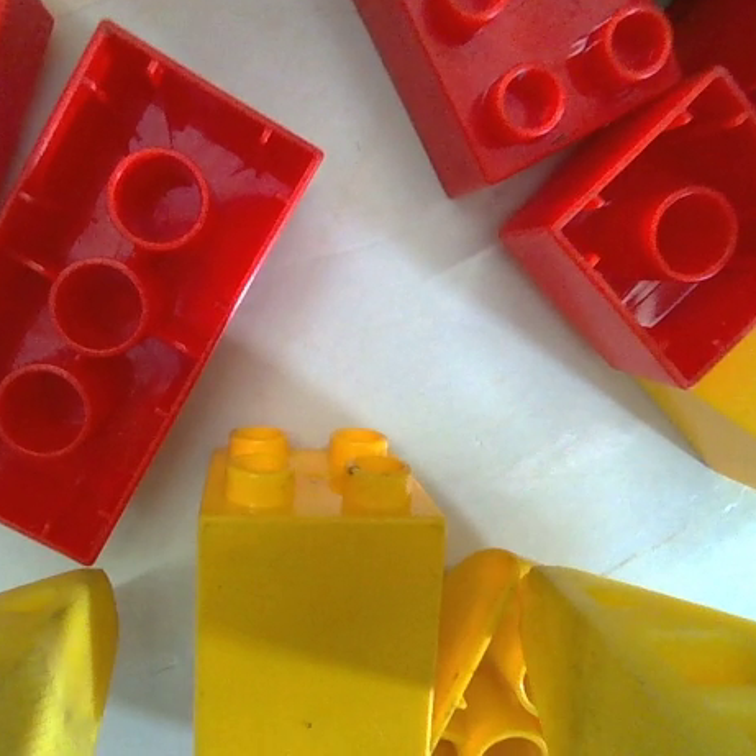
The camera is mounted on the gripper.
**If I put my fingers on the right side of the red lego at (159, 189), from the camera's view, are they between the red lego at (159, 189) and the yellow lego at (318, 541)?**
Yes

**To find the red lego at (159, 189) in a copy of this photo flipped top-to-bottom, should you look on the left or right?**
Left

